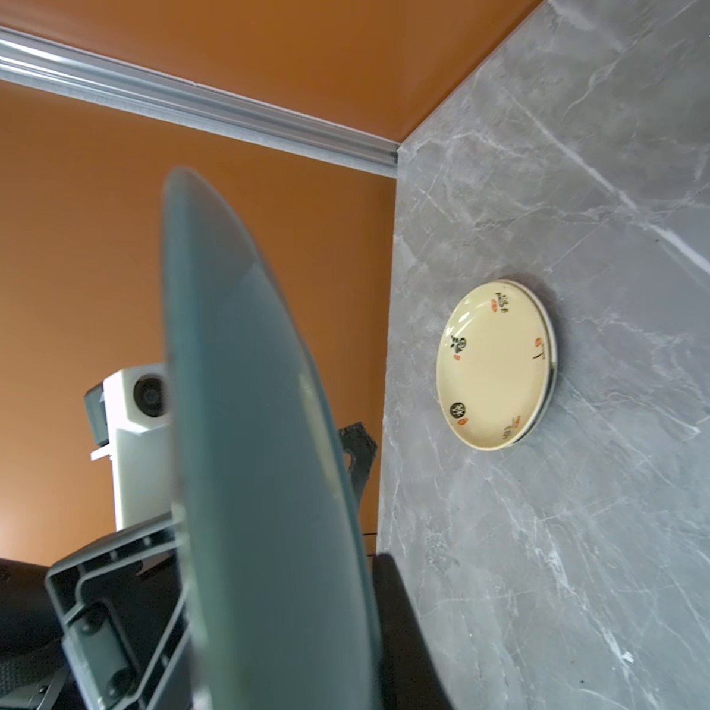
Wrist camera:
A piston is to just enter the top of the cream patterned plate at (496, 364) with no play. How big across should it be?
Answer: Roughly 0.143 m.
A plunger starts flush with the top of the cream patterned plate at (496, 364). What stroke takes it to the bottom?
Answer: Roughly 0.017 m.
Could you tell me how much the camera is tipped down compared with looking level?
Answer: Roughly 21 degrees.
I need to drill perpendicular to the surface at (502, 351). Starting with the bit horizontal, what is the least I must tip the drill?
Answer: Roughly 87 degrees.
